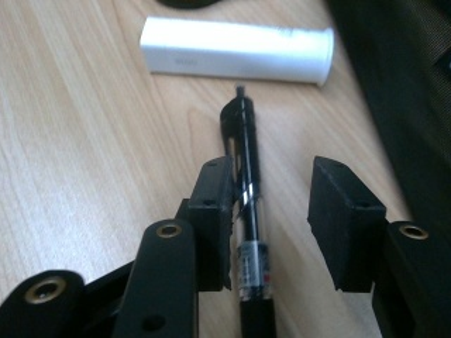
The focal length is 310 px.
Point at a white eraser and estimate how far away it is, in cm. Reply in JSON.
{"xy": [220, 49], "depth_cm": 14.2}
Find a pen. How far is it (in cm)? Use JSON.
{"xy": [237, 116], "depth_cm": 13.0}
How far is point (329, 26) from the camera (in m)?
0.183
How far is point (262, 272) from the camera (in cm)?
10.7
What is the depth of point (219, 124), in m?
0.144
